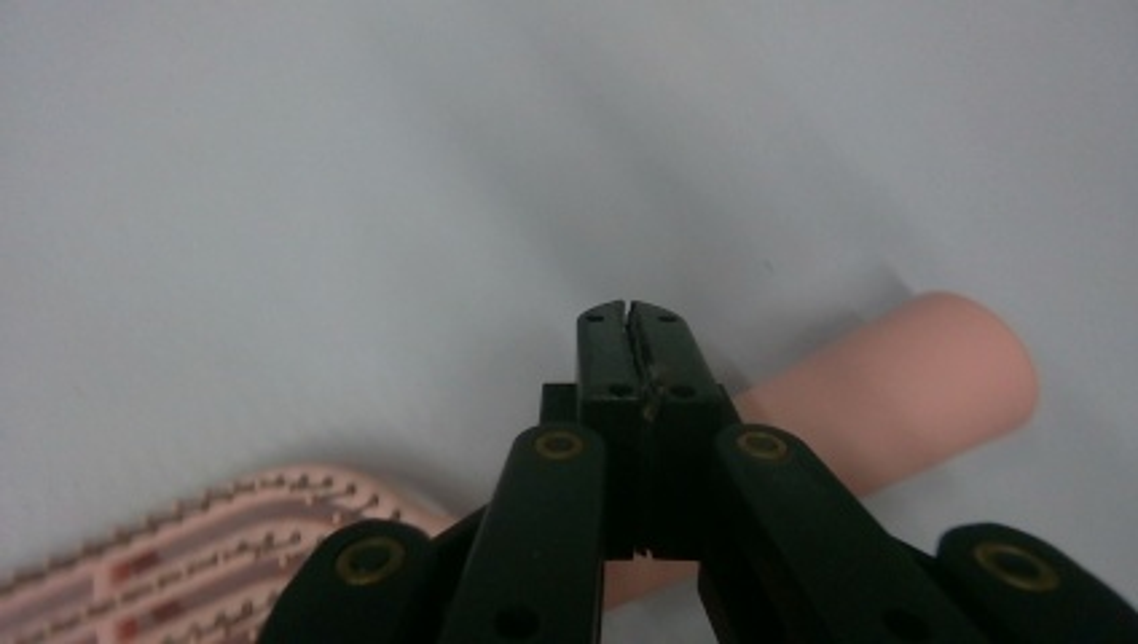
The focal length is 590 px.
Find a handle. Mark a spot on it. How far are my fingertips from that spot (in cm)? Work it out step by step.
Where the fingertips would meet: at (614, 355), depth ≈ 11.2 cm
Handle: at (887, 390), depth ≈ 11.5 cm
Forward = object depth - fingertip depth = 11.5 - 11.2 = 0.3 cm
Right of the fingertips ≈ 5.4 cm
Down from the fingertips ≈ 0.7 cm
Straight-line distance = √(forward² + right² + down²) = √(0.3² + 5.4² + 0.7²) = 5.5 cm
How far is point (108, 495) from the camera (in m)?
0.109
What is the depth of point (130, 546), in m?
0.107
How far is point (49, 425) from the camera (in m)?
0.111
